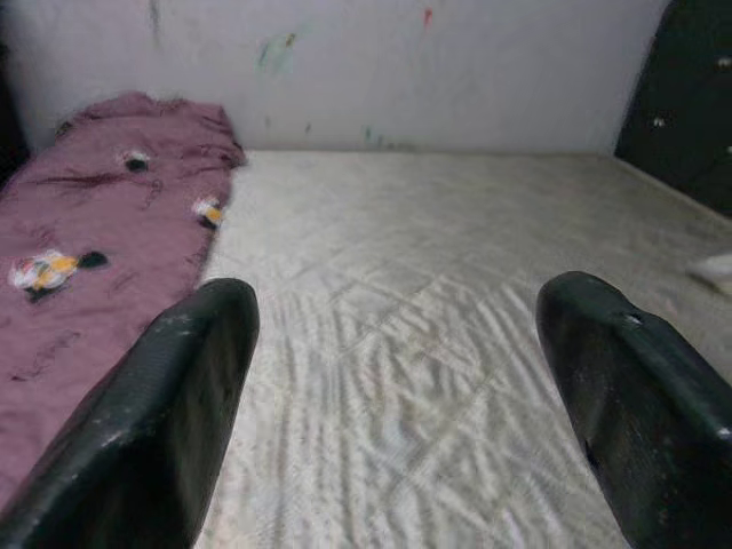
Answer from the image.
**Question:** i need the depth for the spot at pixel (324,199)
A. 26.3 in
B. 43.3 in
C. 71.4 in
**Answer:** B

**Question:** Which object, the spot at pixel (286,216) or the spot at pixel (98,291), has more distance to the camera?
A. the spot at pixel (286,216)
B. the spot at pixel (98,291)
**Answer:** A

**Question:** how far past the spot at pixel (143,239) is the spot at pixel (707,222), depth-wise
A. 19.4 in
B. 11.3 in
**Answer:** B

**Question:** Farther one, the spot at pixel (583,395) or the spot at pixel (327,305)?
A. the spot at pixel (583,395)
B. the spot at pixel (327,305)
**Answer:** B

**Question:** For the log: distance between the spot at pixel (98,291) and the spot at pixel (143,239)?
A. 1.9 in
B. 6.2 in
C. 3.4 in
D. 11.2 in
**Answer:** B

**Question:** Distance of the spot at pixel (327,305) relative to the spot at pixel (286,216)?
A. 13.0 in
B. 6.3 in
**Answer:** A

